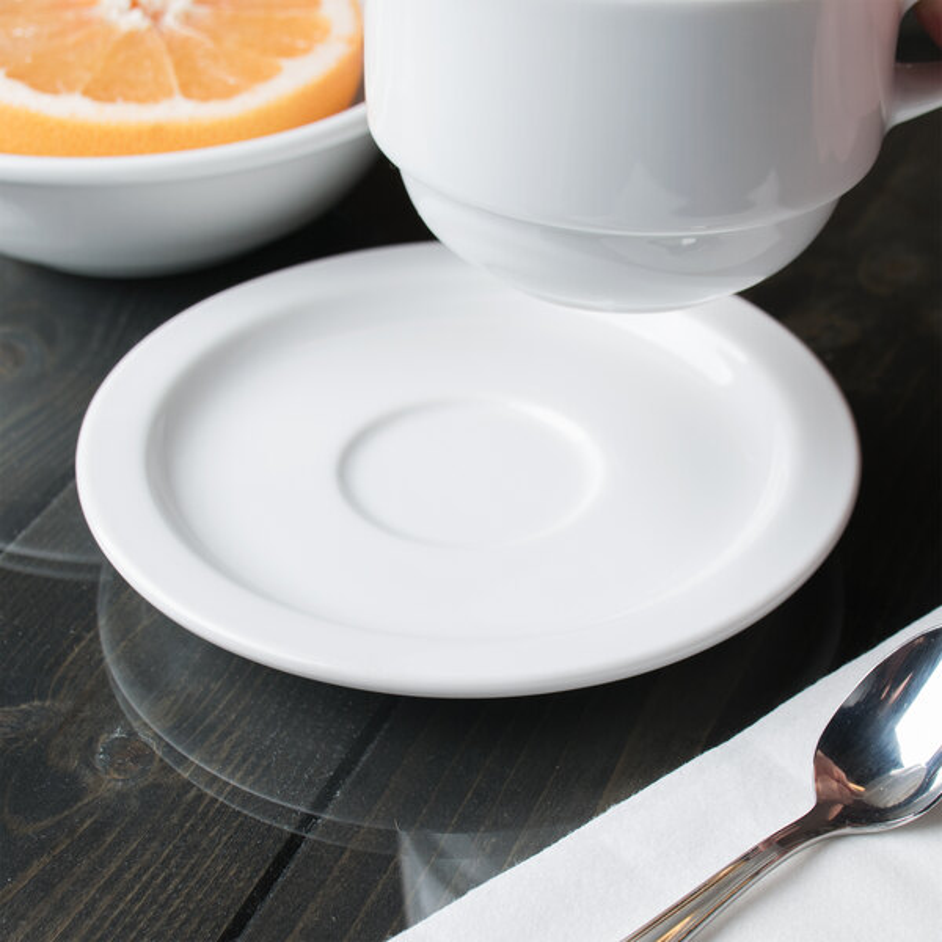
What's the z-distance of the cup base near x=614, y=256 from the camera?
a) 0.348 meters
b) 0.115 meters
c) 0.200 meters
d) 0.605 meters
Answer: a
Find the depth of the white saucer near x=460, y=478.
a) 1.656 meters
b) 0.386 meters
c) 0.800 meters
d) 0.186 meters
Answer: b
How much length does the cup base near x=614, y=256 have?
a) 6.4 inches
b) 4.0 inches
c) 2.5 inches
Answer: c
